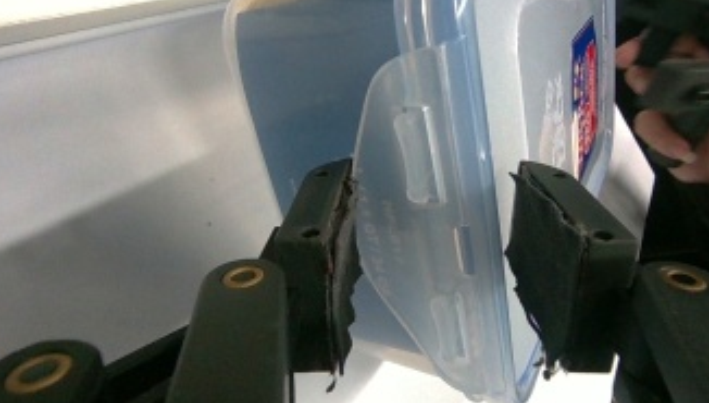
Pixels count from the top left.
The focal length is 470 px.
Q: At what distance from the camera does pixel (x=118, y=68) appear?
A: The depth is 0.148 meters.
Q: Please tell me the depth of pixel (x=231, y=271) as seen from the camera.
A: Approximately 0.073 meters.
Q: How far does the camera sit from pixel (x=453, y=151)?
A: About 0.089 meters.
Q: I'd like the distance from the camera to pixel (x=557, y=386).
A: Approximately 0.236 meters.
